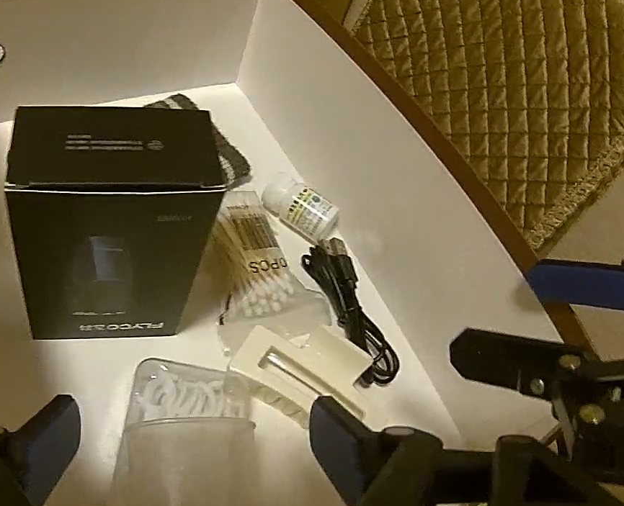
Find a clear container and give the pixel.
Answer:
(190, 395)

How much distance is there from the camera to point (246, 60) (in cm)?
40.3

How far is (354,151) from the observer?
1.094 ft

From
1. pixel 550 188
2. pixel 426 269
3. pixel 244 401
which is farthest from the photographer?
pixel 550 188

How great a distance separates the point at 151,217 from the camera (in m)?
0.189

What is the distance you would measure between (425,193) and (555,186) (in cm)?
38.4

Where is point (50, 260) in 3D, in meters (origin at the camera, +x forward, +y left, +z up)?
(0.195, 0.102, -0.003)

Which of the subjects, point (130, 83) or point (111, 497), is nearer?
point (111, 497)

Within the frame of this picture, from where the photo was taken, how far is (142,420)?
0.225 metres

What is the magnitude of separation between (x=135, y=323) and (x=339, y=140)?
174 millimetres

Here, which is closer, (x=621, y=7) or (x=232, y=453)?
(x=232, y=453)

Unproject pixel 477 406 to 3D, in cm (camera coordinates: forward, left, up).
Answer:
(29.1, -9.8, -8.5)

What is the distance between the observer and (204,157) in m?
0.193

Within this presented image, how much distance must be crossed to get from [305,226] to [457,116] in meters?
0.426

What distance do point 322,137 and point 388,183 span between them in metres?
0.065

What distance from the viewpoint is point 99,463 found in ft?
0.746

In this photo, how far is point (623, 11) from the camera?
18.89 inches

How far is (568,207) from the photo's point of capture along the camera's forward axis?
1.941 feet
